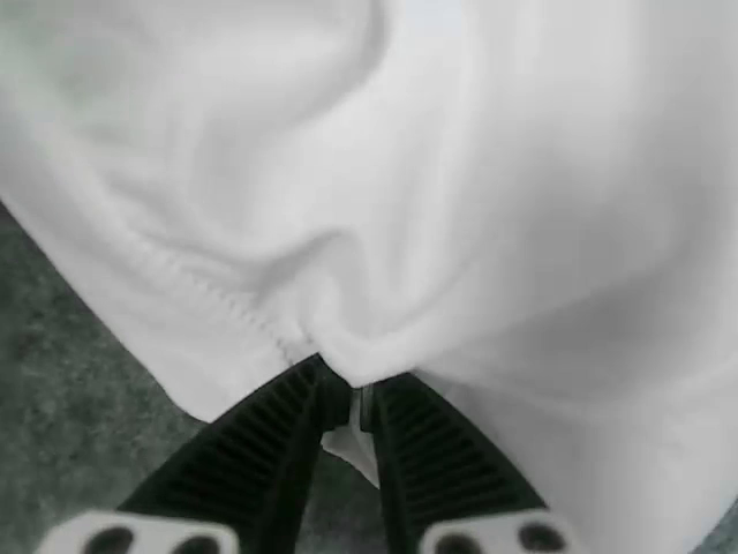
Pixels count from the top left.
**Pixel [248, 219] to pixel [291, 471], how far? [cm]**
5.9 cm

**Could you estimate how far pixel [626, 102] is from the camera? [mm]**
137 mm

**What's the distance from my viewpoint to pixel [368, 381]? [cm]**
13.5 cm

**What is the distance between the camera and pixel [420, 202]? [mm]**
133 mm

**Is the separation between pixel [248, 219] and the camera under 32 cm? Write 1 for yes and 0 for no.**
1

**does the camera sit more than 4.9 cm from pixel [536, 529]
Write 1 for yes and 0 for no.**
1

